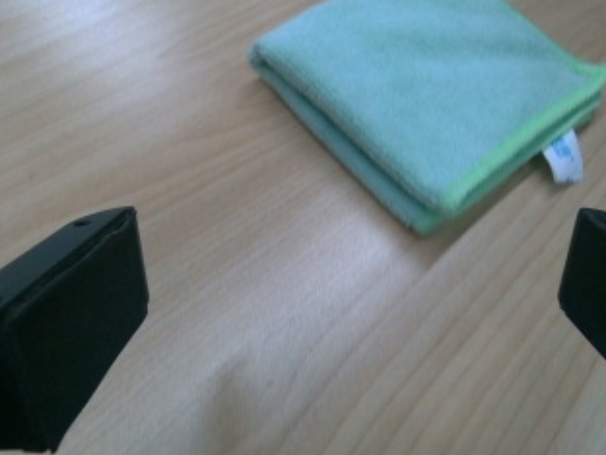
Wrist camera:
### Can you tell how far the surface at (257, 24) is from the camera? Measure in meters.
It's roughly 0.231 m from the lens.

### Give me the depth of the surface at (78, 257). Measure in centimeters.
Depth: 6.8 cm.

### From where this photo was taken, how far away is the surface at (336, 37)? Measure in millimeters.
Maybe 184 mm.

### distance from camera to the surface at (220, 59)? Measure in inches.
Depth: 8.6 in.

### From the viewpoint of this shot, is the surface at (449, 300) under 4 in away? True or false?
false

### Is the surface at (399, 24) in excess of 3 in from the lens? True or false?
true

